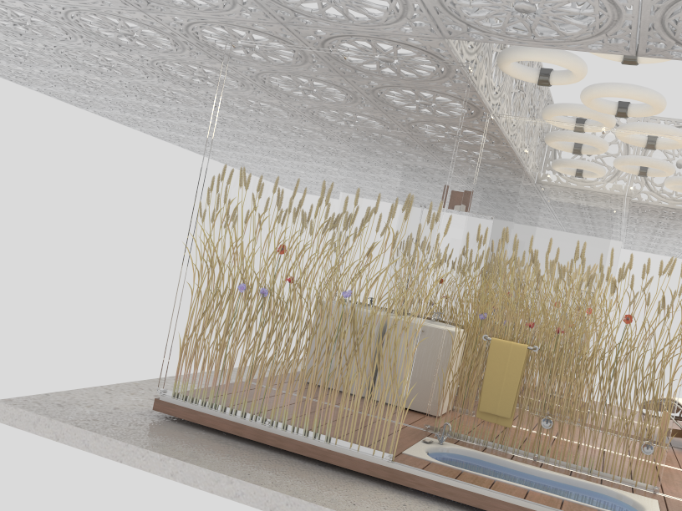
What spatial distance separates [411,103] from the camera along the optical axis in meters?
4.85

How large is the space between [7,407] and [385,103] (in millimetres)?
3224

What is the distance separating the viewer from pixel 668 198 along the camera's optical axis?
541 centimetres

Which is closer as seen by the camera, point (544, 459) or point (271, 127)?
point (271, 127)

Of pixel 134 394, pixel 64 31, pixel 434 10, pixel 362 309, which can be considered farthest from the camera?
pixel 64 31

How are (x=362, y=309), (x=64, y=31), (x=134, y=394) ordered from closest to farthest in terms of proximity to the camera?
(x=362, y=309)
(x=134, y=394)
(x=64, y=31)

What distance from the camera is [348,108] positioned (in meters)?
5.01

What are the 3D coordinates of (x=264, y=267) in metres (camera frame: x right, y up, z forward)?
(-0.53, -0.08, 5.13)

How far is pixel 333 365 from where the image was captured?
4.90 m

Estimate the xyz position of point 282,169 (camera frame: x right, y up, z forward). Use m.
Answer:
(-0.40, 0.59, 5.14)

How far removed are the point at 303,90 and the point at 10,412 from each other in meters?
2.92

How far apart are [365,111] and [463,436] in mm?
2657

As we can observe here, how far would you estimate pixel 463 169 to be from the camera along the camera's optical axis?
23.8ft

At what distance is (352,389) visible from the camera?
191 inches

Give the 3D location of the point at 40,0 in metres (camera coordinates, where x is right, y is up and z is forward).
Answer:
(-2.42, 2.06, 6.13)

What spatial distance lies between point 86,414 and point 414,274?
2.44 metres

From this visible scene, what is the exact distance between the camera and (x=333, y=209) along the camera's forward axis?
4986mm

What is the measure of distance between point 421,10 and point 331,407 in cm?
258

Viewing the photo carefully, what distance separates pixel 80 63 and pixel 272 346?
494 centimetres

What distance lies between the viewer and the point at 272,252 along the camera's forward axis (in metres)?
5.12

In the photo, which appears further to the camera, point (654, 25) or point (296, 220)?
point (296, 220)

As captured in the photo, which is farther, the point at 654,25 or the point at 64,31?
the point at 64,31

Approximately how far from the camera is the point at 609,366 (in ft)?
17.9
